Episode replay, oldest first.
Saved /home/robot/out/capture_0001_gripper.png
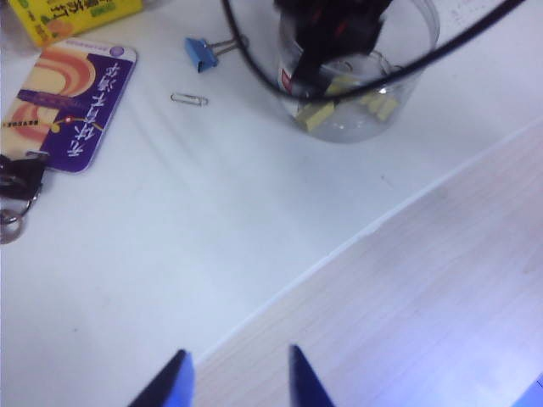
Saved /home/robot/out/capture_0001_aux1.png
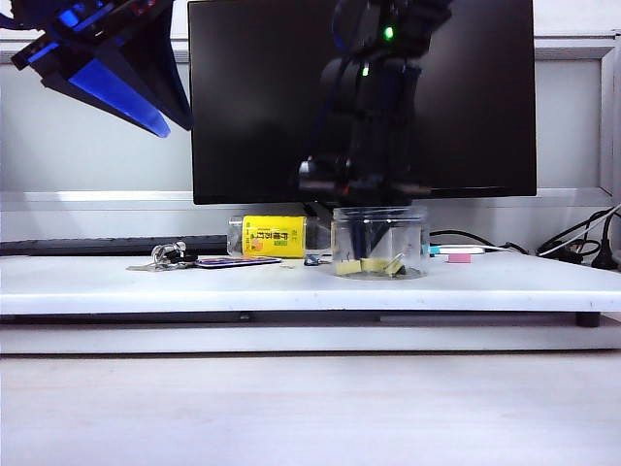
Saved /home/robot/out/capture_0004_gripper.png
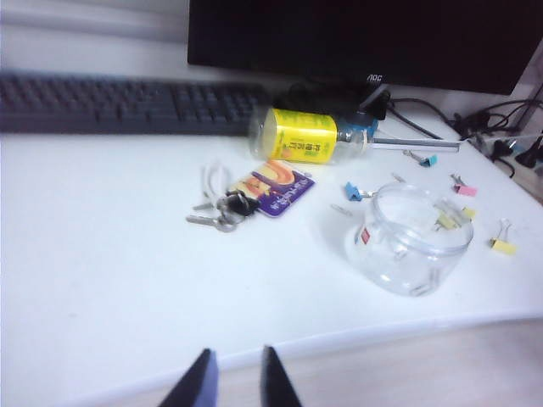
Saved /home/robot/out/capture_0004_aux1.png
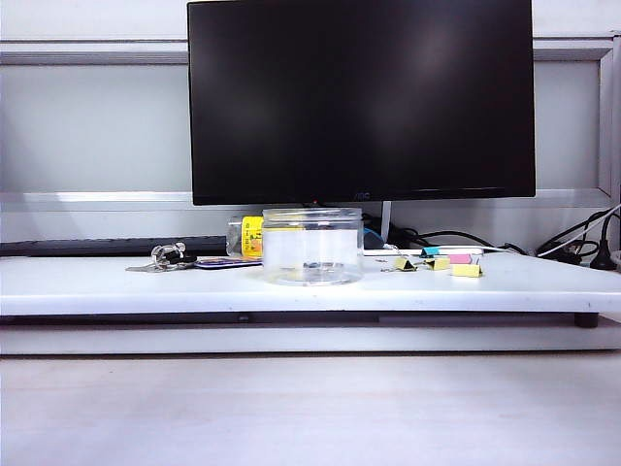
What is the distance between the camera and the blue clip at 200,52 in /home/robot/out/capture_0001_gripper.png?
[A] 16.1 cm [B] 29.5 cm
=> [B]
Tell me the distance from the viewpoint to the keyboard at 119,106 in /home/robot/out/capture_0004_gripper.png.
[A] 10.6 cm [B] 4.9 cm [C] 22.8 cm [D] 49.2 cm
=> [D]
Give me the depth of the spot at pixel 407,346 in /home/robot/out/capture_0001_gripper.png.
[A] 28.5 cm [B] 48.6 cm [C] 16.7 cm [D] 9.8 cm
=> [A]
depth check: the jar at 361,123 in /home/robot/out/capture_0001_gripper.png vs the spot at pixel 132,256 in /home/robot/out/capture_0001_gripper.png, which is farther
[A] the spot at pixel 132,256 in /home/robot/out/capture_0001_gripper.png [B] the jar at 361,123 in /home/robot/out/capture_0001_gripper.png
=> [B]
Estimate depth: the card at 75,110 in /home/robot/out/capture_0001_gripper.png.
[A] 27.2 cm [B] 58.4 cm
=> [A]
